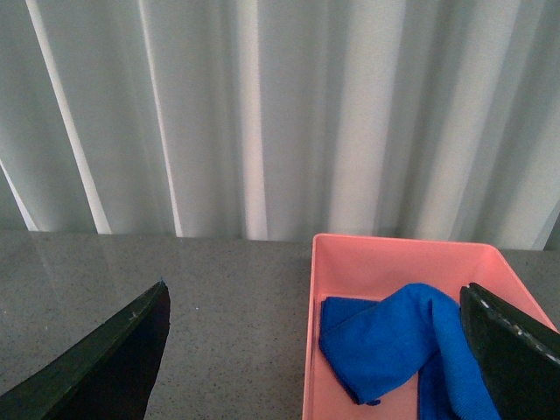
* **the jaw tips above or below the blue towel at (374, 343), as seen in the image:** above
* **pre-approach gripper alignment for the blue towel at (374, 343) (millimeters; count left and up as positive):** (-102, -268)
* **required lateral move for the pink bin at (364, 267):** right
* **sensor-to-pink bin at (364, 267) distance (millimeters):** 515
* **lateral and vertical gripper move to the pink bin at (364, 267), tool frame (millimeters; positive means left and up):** (-115, -256)
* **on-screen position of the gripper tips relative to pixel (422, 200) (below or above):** below
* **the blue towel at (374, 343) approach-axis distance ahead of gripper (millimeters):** 204
